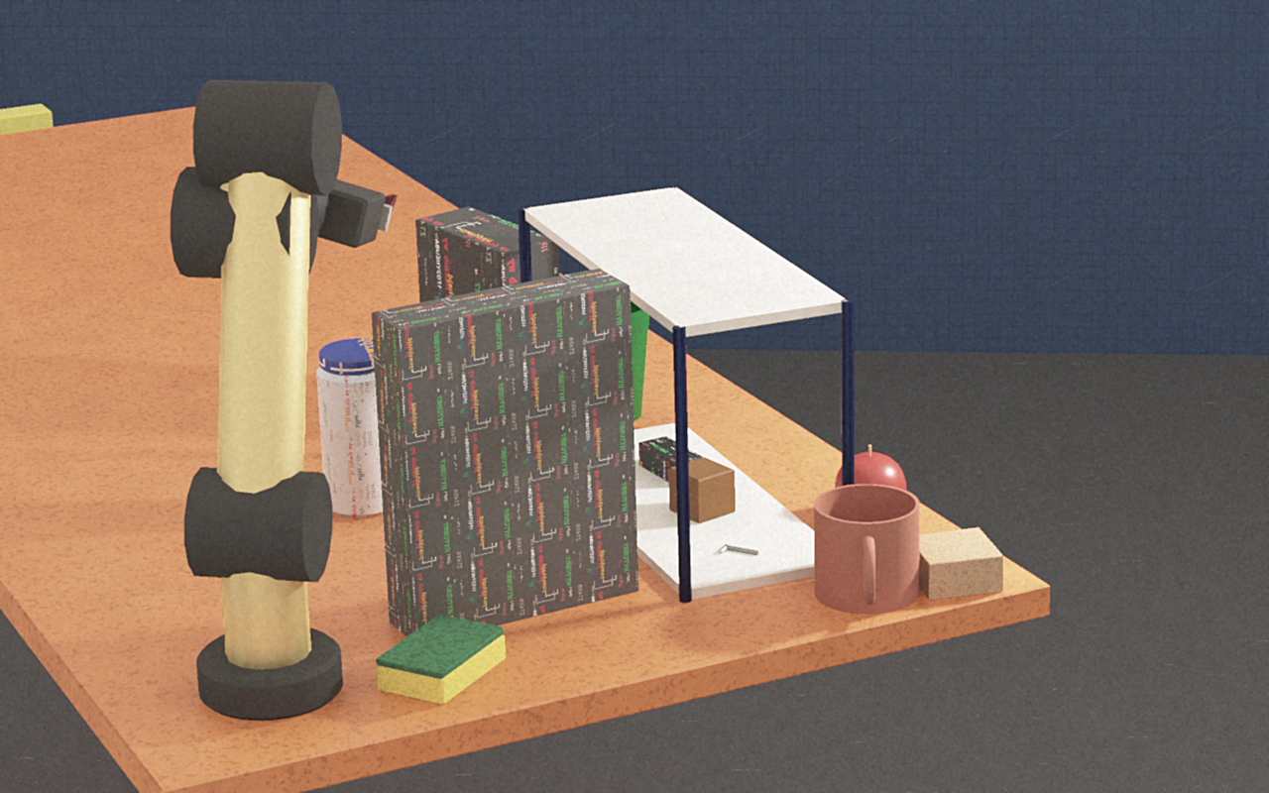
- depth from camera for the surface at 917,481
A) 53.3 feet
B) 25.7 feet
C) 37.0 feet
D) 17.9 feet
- D)
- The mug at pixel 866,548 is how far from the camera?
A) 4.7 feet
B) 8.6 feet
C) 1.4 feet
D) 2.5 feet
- B)
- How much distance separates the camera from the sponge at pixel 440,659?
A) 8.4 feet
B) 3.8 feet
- A)
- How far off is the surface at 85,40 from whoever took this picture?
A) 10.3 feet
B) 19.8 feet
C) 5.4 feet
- B)
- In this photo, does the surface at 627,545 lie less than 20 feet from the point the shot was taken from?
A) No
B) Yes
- B)
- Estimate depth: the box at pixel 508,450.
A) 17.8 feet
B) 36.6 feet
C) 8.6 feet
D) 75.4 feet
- C)
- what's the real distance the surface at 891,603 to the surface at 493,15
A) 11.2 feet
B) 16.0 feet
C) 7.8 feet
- A)
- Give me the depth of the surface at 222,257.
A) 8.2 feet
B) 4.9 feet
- A)
